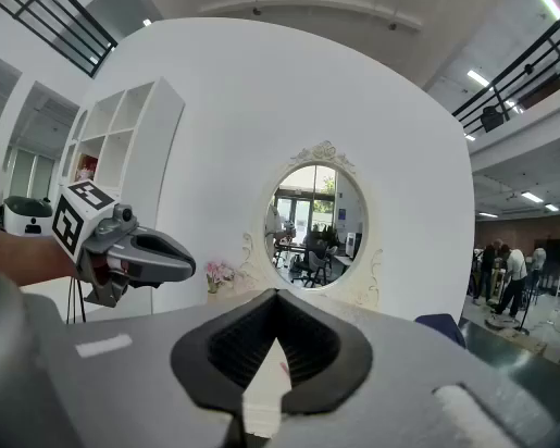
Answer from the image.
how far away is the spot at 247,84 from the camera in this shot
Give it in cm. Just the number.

72.0

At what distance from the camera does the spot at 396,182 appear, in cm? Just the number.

66.6

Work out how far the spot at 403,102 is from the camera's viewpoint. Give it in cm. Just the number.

66.9

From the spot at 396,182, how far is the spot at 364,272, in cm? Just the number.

44.3

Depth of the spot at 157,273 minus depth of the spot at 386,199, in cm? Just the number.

-50.7

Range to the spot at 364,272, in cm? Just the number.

66.8

